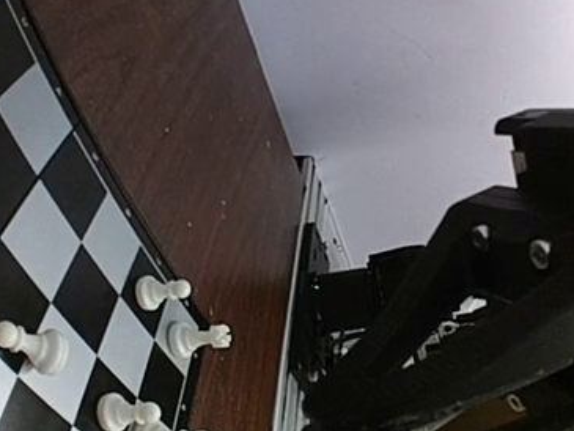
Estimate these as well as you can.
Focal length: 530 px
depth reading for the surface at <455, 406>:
9.6 centimeters
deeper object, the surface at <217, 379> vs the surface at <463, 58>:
the surface at <463, 58>
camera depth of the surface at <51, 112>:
19.3 centimeters
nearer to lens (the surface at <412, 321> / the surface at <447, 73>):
the surface at <412, 321>
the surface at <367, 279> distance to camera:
51.5 centimeters
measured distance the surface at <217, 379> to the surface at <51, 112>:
20.4 centimeters
